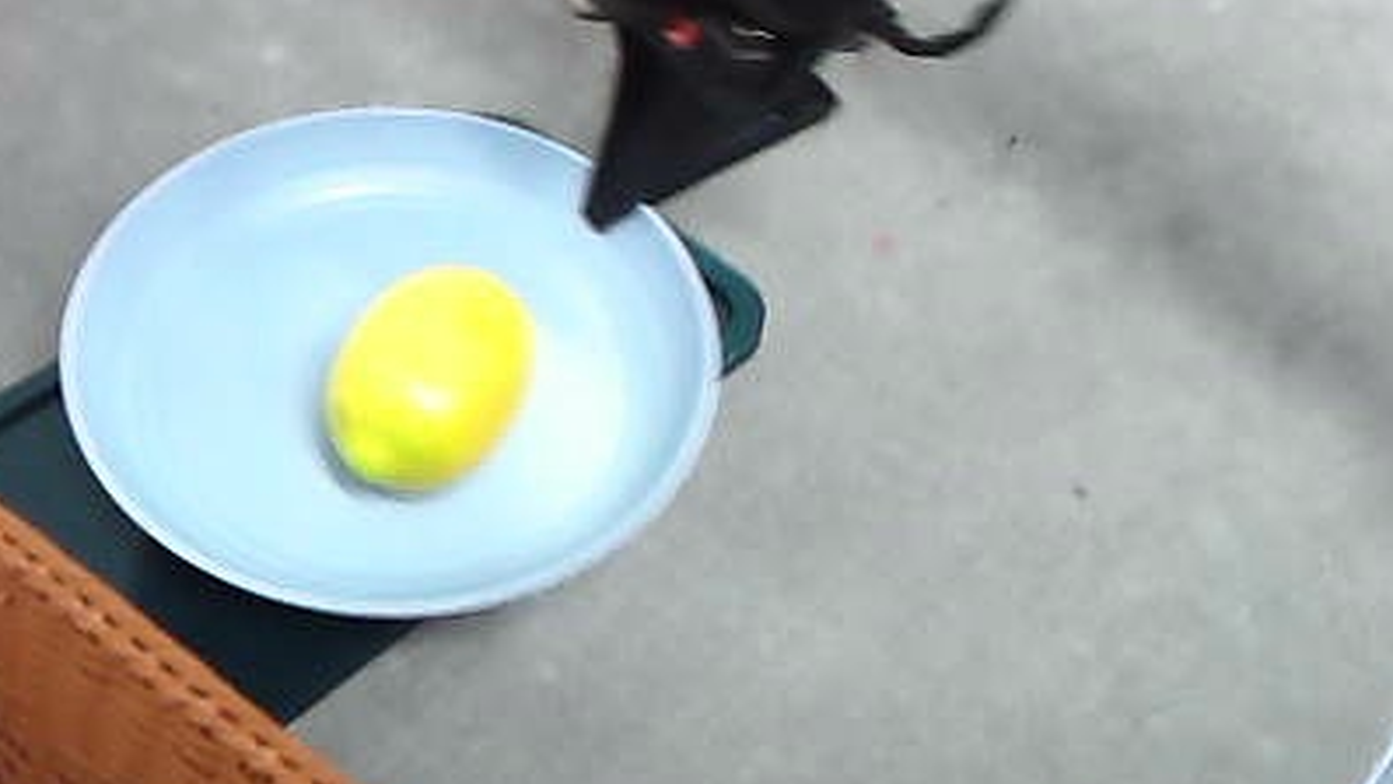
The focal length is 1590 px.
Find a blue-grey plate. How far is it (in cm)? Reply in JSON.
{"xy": [222, 288], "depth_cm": 58.9}
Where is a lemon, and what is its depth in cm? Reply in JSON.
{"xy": [432, 365], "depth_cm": 51.6}
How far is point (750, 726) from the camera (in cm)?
50.3
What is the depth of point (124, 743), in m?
0.443
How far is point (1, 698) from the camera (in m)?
0.470
